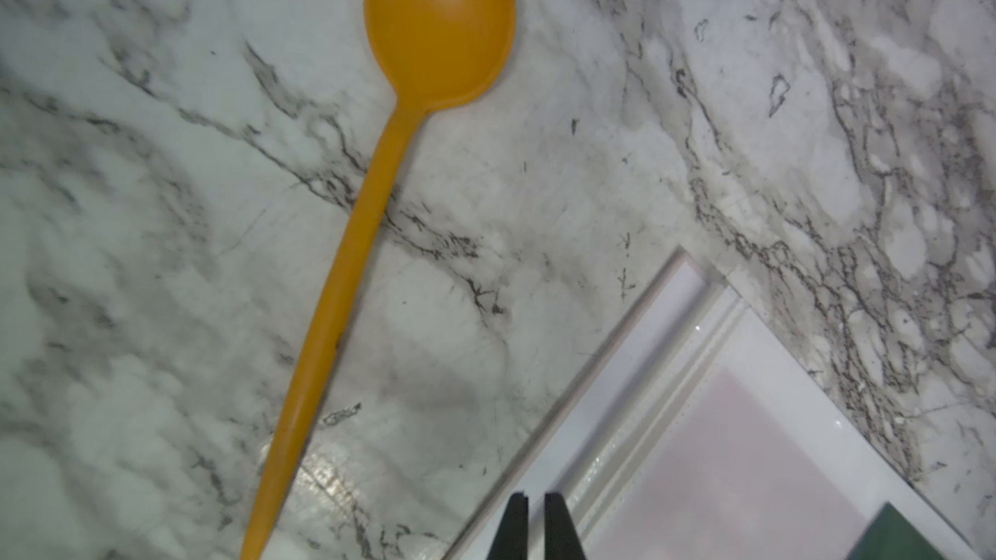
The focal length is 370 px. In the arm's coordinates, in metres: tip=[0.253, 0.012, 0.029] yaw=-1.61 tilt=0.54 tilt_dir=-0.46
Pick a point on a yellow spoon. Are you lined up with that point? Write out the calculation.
Yellow spoon: pixel (438, 14)
Where the gripper would land: (515, 479)
Offset right in the picture ~ -0.023 m
Offset up in the picture ~ 0.125 m
Picture right, in the arm's axes = (cos(yaw), sin(yaw)) = (cos(-1.61), sin(-1.61)) = (-0.039, -0.999)
Picture up, in the arm's axes = (-sin(yaw), cos(yaw)) = (0.999, -0.039)
Move = offset right * picture right + offset up * picture up = -0.023 * (-0.039, -0.999) + 0.125 * (0.999, -0.039) = (0.126, 0.018) m
Target = tip + move = (0.253, 0.012) + (0.126, 0.018) = (0.379, 0.030) m
Length of the move = sqrt(0.126**2 + 0.018**2) = 0.127 m
Lined up (within 0.02 m)? 0.127 >= 0.02, so no
